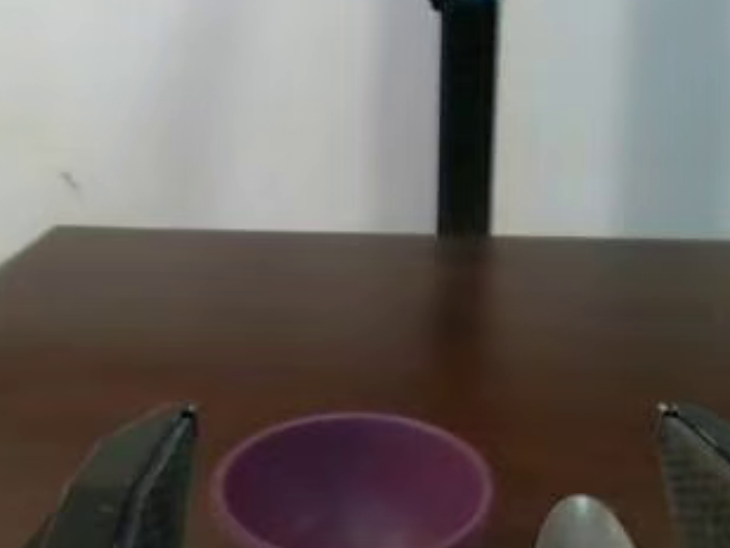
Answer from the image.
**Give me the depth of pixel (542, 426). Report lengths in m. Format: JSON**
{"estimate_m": 0.481}

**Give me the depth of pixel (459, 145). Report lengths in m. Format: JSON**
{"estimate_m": 0.862}

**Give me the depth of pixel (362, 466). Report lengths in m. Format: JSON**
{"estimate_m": 0.362}

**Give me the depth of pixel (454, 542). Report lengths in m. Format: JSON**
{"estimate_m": 0.289}

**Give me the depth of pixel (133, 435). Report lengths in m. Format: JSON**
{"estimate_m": 0.099}

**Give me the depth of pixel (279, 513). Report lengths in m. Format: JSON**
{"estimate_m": 0.349}

